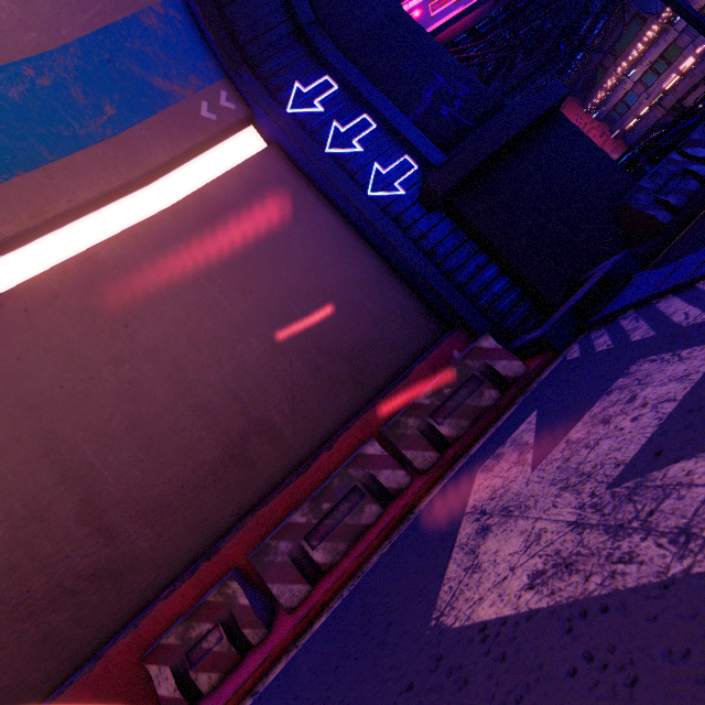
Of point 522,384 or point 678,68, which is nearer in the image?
point 522,384

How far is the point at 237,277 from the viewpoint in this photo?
25.7ft

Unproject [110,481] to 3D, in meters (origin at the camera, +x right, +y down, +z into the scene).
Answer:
(-4.27, 2.28, 6.22)

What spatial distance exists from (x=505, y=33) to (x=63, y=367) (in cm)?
2155

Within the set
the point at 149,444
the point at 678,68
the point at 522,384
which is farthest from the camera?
the point at 678,68

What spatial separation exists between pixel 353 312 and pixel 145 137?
5.99m

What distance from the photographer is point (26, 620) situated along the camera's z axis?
17.5 feet

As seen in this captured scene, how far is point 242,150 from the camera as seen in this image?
8945 millimetres

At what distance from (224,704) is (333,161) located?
9.14 m

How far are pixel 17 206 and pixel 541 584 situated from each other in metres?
10.1

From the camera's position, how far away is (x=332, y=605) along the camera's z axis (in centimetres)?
429

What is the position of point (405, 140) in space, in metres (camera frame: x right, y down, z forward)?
(1.24, -4.94, 8.21)

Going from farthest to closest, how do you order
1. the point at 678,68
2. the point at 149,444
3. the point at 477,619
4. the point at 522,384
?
1. the point at 678,68
2. the point at 149,444
3. the point at 522,384
4. the point at 477,619

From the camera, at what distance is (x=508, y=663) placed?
1965 millimetres

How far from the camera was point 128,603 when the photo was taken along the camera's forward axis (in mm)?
5699

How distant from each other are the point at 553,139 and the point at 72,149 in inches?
417

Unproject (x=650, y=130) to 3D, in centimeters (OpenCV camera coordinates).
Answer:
(3421, -2548, 4047)

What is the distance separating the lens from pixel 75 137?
727 cm

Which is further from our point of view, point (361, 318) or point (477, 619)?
point (361, 318)

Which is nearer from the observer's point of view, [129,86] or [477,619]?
[477,619]

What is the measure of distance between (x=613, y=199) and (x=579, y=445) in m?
7.56

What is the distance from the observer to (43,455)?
6113mm

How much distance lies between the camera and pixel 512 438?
173 inches
